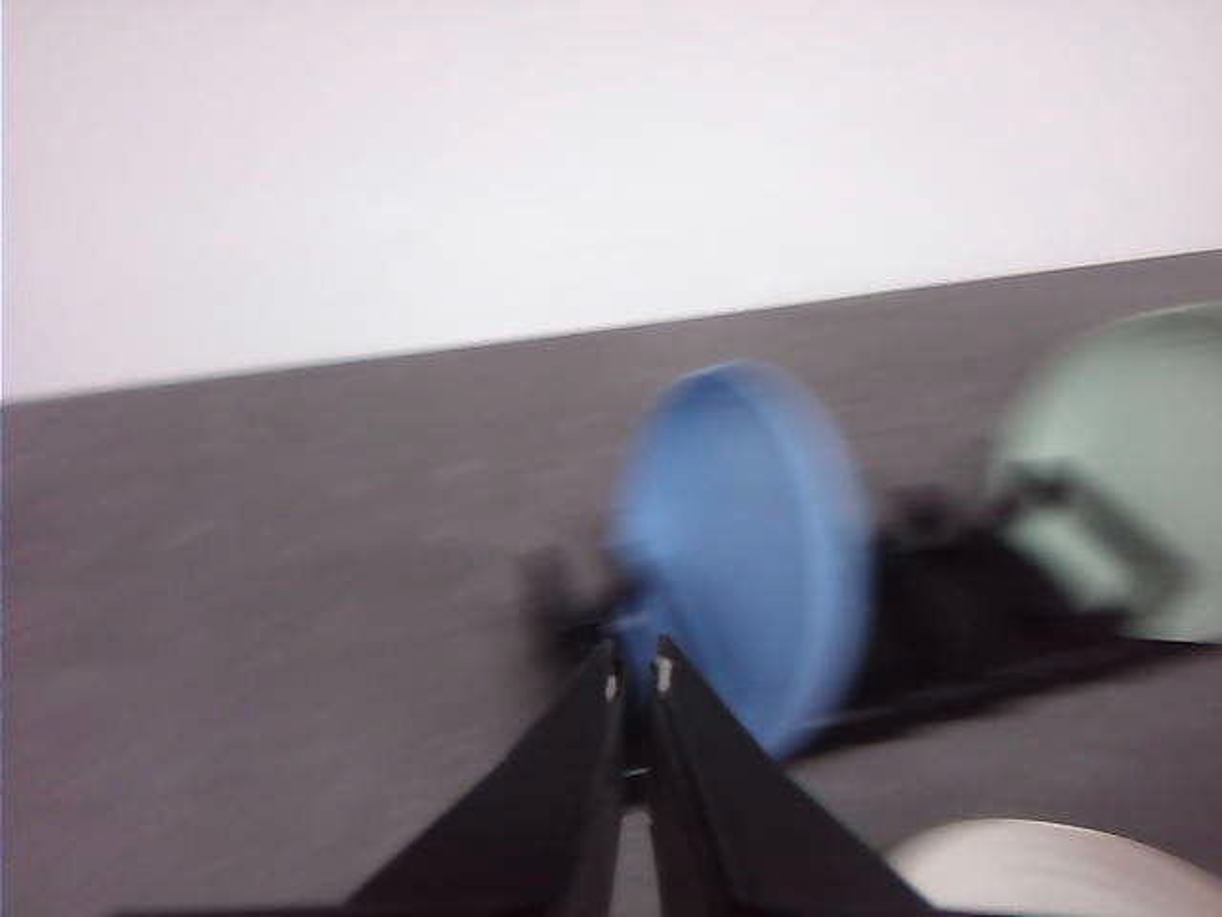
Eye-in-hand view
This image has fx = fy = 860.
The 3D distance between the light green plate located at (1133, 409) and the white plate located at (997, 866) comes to 29.8 cm.
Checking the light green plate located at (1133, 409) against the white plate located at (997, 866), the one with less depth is the white plate.
